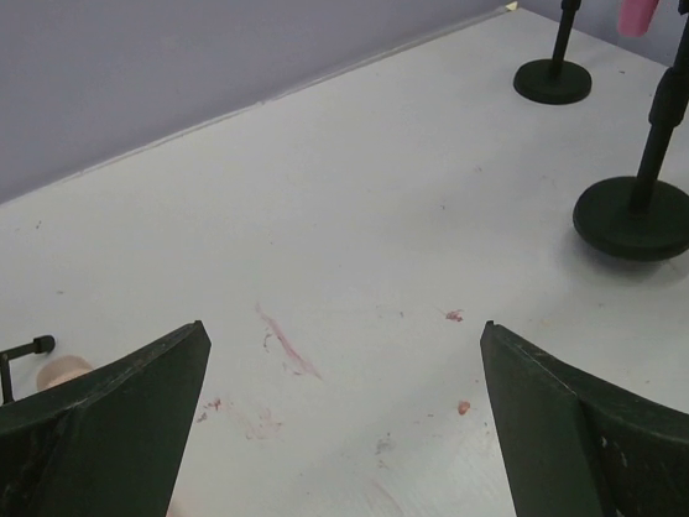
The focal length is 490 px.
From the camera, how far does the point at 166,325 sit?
1.572 ft

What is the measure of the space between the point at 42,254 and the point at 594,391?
619 millimetres

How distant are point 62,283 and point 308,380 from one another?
0.999 ft

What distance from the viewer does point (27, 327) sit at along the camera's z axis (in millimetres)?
495

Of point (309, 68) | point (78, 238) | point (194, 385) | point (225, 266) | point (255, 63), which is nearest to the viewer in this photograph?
point (194, 385)

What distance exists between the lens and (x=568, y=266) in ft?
1.58

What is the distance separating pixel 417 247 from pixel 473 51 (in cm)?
45.9

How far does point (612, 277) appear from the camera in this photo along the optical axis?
1.529 ft

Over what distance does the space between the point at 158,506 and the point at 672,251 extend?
473 millimetres

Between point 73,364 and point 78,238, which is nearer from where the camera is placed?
point 73,364

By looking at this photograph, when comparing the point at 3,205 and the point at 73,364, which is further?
the point at 3,205

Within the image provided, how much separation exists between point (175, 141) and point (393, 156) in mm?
313

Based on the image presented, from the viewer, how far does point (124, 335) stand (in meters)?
0.48

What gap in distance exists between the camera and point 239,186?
61.8 cm

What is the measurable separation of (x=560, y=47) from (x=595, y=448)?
73.2 centimetres

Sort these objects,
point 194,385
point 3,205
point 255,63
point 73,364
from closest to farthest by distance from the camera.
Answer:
point 194,385
point 73,364
point 3,205
point 255,63

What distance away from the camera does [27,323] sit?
0.50 metres

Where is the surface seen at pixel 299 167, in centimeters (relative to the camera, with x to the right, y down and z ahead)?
(-5.7, -11.6, 63.1)

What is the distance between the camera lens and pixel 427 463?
1.199 feet

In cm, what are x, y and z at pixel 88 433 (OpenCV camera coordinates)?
(-4.6, 3.2, 8.7)

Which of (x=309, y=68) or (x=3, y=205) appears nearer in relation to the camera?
(x=3, y=205)

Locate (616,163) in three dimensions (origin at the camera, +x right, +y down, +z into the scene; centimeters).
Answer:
(33.4, -11.6, 58.1)

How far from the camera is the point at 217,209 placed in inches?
23.23
